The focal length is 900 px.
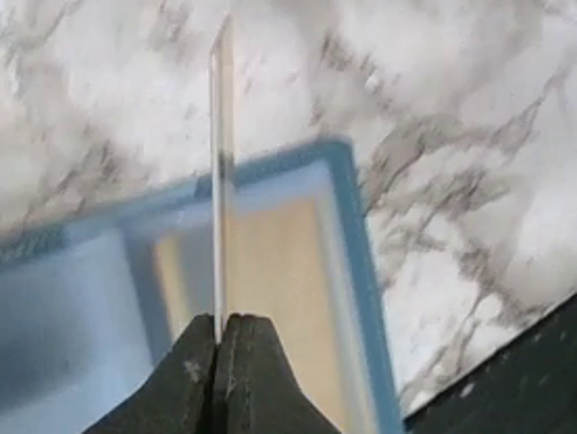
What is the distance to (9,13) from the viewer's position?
0.21 meters

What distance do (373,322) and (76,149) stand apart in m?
0.11

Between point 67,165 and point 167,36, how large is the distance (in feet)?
0.15

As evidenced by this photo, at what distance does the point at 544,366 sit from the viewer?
36.1 centimetres

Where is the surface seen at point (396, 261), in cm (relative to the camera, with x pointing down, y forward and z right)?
(1.5, 30.1, 3.6)

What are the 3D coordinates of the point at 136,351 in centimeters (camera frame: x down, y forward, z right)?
(3.3, 22.3, -3.8)

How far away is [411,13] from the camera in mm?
305

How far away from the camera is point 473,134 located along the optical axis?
32.9 cm

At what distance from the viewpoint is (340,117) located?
28.3 cm

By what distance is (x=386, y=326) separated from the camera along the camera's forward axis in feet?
0.98

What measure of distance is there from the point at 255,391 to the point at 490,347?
0.24 m

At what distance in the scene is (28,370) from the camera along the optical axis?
8.05 inches

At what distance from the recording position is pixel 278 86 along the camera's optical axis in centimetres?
26.4

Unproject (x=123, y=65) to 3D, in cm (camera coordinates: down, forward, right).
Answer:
(-3.8, 22.9, -4.2)

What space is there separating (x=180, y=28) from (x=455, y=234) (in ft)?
0.43

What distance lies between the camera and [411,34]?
0.30 meters

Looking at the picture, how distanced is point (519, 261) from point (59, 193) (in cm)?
19.6
